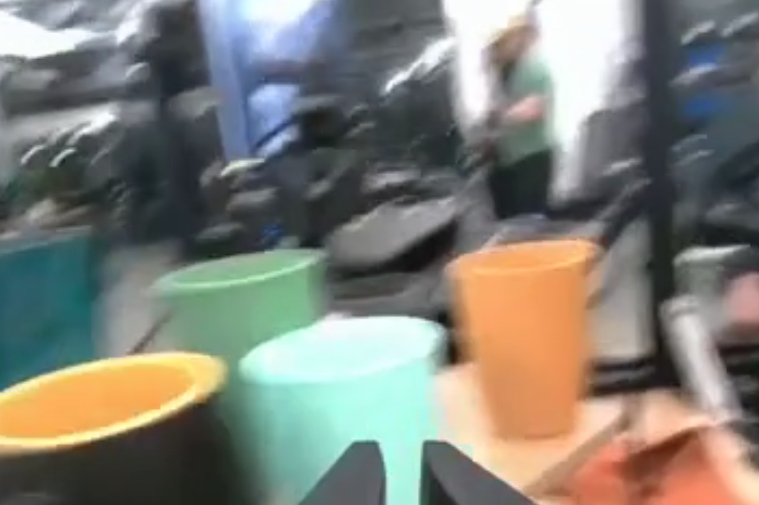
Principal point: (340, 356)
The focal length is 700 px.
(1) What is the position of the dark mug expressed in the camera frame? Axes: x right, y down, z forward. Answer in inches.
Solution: [-2.7, 1.8, 8.4]
